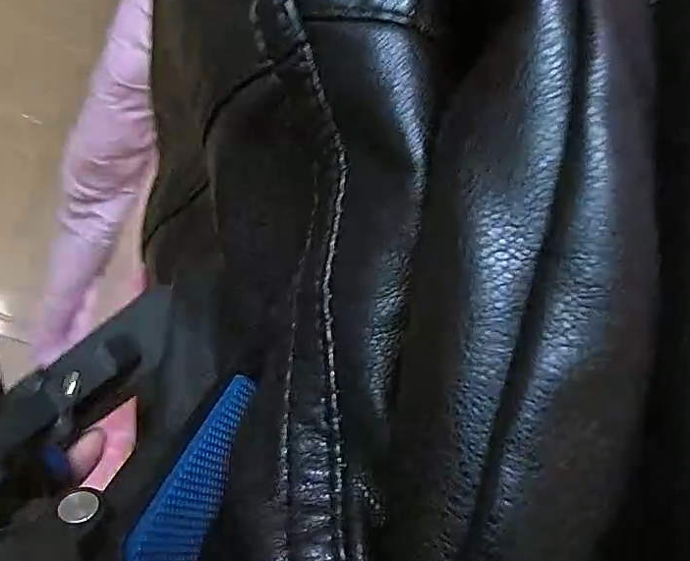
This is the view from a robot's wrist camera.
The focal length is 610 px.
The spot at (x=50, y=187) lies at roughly 2.25 m from the camera.
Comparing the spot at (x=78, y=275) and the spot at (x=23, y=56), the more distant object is the spot at (x=23, y=56).
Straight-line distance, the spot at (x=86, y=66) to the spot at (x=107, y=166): 1.70 m.
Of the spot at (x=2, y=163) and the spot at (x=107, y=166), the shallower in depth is the spot at (x=107, y=166).
